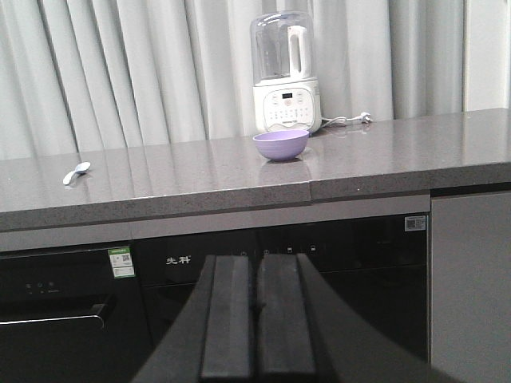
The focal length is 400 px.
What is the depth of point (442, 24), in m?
1.27
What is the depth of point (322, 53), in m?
1.30
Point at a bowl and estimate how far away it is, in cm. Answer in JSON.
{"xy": [281, 145], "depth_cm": 88.7}
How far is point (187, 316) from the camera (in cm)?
8.7
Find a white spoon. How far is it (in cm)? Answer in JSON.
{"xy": [82, 167], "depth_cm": 104.4}
